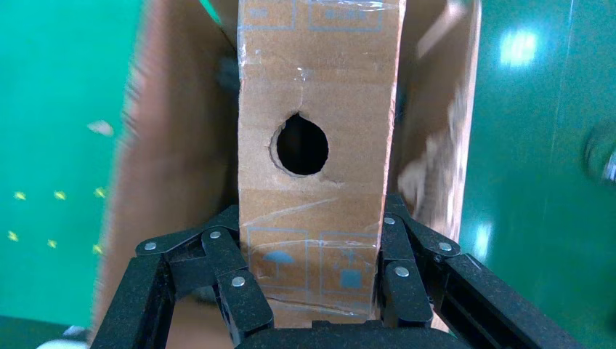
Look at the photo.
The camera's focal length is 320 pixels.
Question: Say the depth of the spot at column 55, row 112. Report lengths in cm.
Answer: Roughly 45.1 cm.

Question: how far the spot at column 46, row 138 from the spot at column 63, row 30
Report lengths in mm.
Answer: Somewhere around 157 mm.

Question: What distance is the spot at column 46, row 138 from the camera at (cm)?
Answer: 45.2 cm from the camera.

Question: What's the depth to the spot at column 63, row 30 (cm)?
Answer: About 44.8 cm from the camera.

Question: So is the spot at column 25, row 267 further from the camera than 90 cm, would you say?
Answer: No.

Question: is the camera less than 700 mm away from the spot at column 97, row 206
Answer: Yes.

